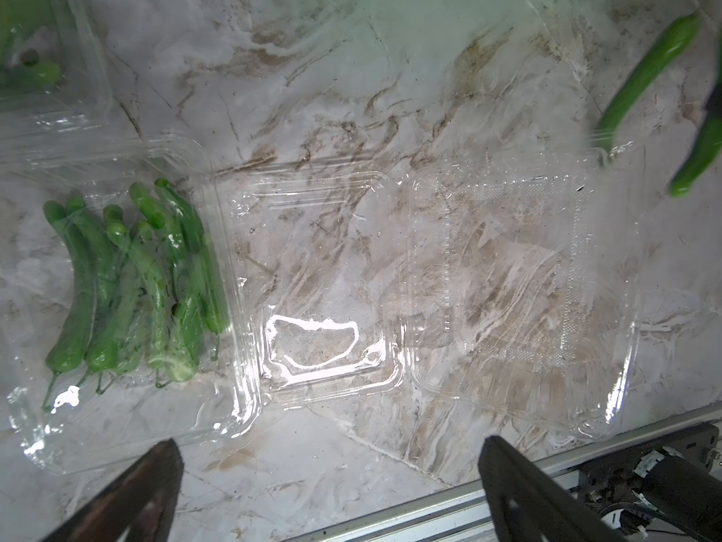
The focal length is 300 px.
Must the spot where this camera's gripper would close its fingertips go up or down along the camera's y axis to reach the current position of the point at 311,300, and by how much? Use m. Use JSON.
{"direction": "up", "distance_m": 0.029}

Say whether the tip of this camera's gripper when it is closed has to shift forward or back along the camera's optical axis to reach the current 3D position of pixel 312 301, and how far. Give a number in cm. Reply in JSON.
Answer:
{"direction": "forward", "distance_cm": 15.7}

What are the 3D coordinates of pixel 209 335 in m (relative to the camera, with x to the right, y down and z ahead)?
(-0.122, 0.049, 0.231)

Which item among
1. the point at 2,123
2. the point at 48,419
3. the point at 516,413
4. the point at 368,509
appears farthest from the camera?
the point at 516,413

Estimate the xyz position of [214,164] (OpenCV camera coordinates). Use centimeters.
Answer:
(-10.7, -7.2, 21.2)

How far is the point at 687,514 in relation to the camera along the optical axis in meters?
0.356

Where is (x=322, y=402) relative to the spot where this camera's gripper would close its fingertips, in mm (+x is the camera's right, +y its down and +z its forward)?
(-26, 58, 176)

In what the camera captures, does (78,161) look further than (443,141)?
No

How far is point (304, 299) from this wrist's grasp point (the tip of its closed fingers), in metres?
0.163

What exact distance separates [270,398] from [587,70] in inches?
14.99

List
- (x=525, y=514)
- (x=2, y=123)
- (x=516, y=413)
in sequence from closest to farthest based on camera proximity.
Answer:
(x=525, y=514)
(x=2, y=123)
(x=516, y=413)

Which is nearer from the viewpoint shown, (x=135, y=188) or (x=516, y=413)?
(x=135, y=188)

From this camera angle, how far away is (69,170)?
18.7 centimetres

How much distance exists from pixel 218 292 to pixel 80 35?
17.4 cm

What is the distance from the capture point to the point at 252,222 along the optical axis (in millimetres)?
226

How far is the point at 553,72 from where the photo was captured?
27.8 centimetres

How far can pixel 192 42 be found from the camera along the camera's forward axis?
0.197 m

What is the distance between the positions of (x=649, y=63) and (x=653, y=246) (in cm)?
16.2

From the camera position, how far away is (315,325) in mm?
255

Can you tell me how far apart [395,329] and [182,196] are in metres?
0.200

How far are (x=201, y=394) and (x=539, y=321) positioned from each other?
1.062 feet

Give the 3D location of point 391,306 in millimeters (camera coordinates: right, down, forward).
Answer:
(25, 30, 272)

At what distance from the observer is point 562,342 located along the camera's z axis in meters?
0.335

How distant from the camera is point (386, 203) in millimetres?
255

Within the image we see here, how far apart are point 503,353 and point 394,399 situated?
120mm

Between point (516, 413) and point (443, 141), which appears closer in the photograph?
point (443, 141)

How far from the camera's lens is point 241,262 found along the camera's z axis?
22.9cm
